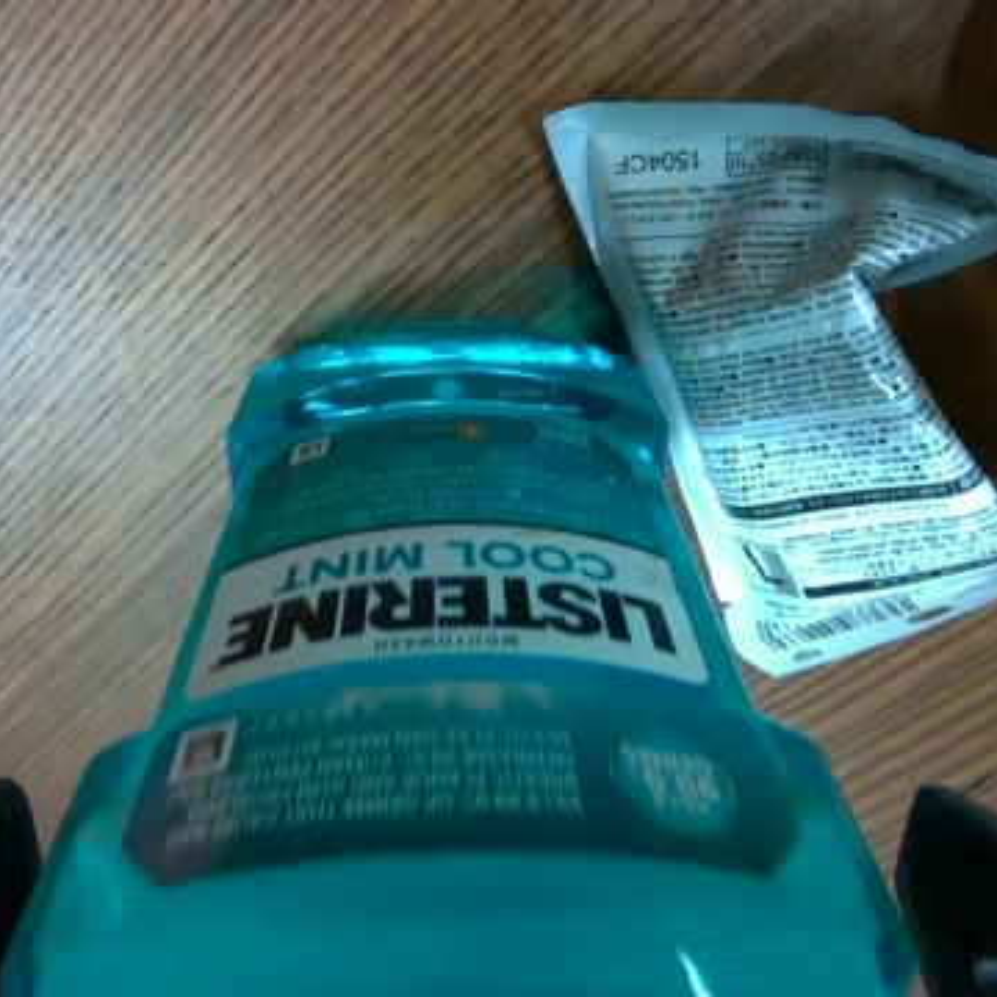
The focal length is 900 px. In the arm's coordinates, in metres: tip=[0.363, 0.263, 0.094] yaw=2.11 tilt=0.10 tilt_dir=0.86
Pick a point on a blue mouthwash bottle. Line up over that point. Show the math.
Blue mouthwash bottle: at (461, 793)
Spot straight below the gripper: (454, 411)
Error right in the image ≈ -0.001 m
Error up in the image ≈ 0.018 m (measured in the arm's xy plane; from this camera angle, the point appears below the landing spot)
Image right, in the arm's axes = (cos(yaw), sin(yaw)) = (cos(2.11), sin(2.11)) = (-0.513, 0.858)
Image up, in the arm's axes = (-sin(yaw), cos(yaw)) = (-0.858, -0.513)
Move = error right × image right + error up × image up = -0.001 × (-0.513, 0.858) + 0.018 × (-0.858, -0.513) = (-0.015, -0.010) m
Goal = tip + move = (0.363, 0.263) + (-0.015, -0.010) = (0.348, 0.253) m
Length of the move = √((-0.015)² + (-0.010)²) = 0.018 m
Lined up to begin with (within 0.02 m)? 0.018 < 0.02, so yes
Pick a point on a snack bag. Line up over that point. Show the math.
Snack bag: at (762, 209)
Spot straight below the gripper: (454, 411)
Error right in the image ≈ 0.049 m
Error up in the image ≈ 0.045 m
Image right, in the arm's axes = (cos(yaw), sin(yaw)) = (cos(2.11), sin(2.11)) = (-0.513, 0.858)
Image up, in the arm's axes = (-sin(yaw), cos(yaw)) = (-0.858, -0.513)
Move = error right × image right + error up × image up = 0.049 × (-0.513, 0.858) + 0.045 × (-0.858, -0.513) = (-0.064, 0.019) m
Goal = tip + move = (0.363, 0.263) + (-0.064, 0.019) = (0.299, 0.282) m
Length of the move = √((-0.064)² + 0.019²) = 0.067 m
Lined up to begin with (within 0.02 m)? 0.067 ≥ 0.02, so no
